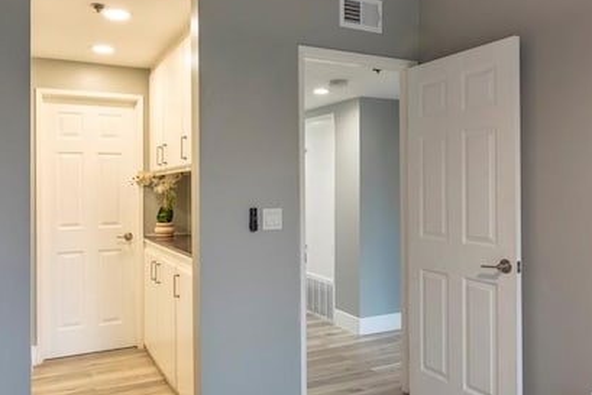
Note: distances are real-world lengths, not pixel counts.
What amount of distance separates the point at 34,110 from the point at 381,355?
3.50 meters

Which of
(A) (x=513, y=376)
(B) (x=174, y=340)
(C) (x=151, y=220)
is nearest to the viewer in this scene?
(A) (x=513, y=376)

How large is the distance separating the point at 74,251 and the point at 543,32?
144 inches

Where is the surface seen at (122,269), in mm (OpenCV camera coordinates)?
(-1545, 644, 4084)

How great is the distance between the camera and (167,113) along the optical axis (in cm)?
343

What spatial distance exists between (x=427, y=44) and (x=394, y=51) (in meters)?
0.22

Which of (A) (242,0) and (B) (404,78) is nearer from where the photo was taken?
(A) (242,0)

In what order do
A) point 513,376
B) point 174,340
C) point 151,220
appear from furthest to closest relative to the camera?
point 151,220
point 174,340
point 513,376

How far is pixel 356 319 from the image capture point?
15.2 feet

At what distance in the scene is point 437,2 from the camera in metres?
3.02

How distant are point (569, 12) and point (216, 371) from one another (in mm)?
2451

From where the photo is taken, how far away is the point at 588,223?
7.25 feet

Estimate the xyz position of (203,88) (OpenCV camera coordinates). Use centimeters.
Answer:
(-48, -56, 244)

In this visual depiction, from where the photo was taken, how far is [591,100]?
2.20m

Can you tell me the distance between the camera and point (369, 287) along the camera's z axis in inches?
184

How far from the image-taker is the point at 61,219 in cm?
386

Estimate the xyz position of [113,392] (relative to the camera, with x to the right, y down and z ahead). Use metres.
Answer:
(-1.26, 1.34, 3.13)

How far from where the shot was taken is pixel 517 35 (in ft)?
8.34

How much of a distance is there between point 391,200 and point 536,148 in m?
2.41

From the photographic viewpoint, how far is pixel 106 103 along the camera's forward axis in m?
4.04

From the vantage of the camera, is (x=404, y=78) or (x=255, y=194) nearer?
(x=255, y=194)

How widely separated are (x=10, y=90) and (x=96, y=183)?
2.07 meters
